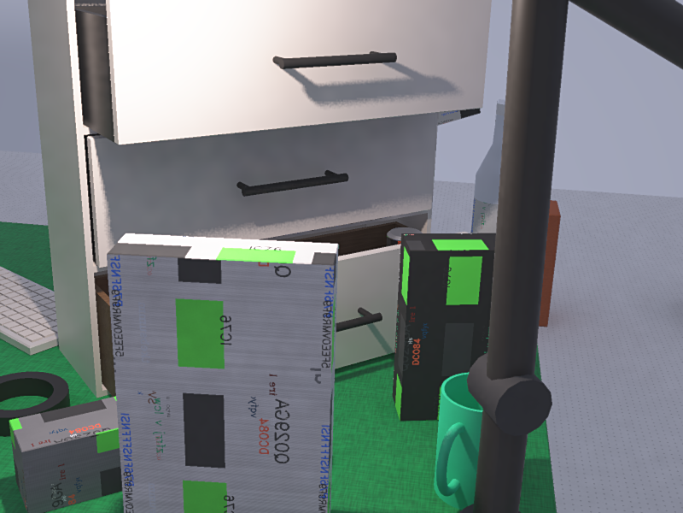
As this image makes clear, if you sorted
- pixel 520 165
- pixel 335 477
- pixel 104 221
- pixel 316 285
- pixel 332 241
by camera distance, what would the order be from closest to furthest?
pixel 520 165, pixel 316 285, pixel 335 477, pixel 104 221, pixel 332 241

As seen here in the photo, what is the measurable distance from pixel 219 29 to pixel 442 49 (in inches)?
11.81

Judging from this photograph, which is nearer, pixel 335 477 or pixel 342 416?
pixel 335 477

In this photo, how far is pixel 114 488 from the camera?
0.878 m

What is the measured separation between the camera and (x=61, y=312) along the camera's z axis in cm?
113.3

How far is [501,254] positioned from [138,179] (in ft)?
1.547

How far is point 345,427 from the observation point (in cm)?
101.2

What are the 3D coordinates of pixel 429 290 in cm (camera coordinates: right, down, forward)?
(9.8, 3.8, 97.3)

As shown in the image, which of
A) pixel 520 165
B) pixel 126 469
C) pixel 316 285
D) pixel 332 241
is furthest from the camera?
pixel 332 241

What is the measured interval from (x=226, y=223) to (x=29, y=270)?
0.534 m

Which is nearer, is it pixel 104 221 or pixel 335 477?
pixel 335 477

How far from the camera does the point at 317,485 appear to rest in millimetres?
793

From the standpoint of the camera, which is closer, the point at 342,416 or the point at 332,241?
the point at 342,416

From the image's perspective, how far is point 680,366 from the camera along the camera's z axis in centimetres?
325.9

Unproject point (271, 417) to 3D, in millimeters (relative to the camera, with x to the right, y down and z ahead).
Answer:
(-62, 143, 773)

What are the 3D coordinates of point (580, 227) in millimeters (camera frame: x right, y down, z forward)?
(1318, -158, 4820)

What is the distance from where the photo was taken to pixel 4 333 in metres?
1.191

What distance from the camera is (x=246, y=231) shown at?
1.091 m

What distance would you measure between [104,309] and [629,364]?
2.643 meters

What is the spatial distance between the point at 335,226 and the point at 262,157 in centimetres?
15.3

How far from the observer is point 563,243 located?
14.971ft

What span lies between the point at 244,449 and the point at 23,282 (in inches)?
27.93

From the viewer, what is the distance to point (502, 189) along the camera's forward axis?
0.683 meters
